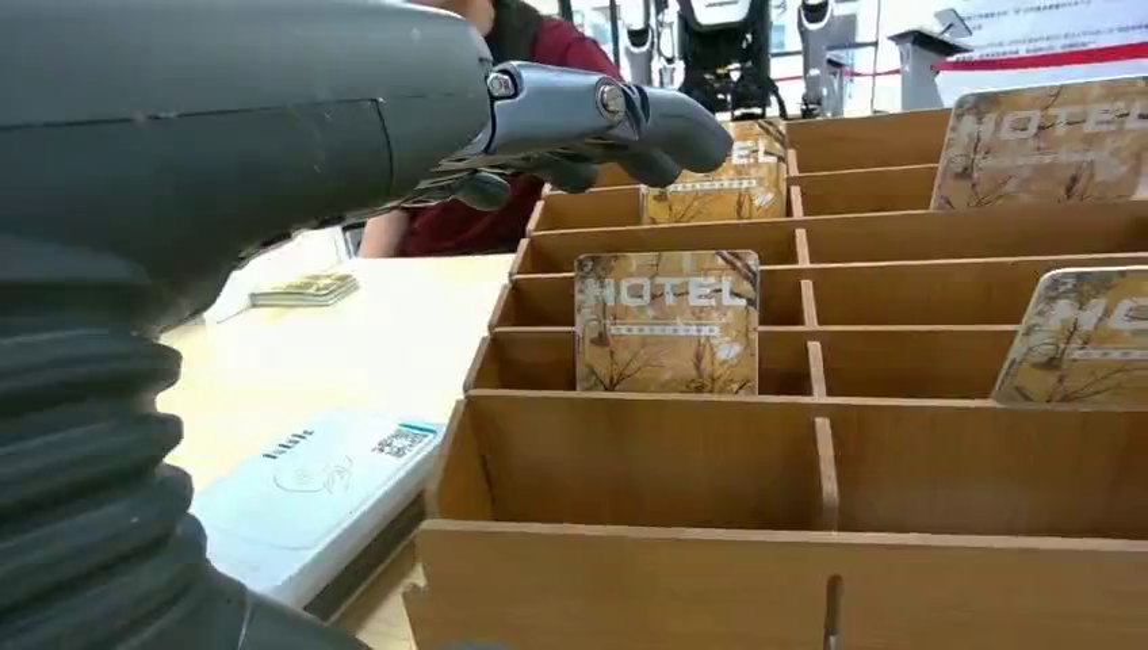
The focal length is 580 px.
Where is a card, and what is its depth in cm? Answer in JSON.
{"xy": [664, 304], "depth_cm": 17.1}
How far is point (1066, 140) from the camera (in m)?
0.164
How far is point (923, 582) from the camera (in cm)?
11.5
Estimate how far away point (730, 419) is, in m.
0.148
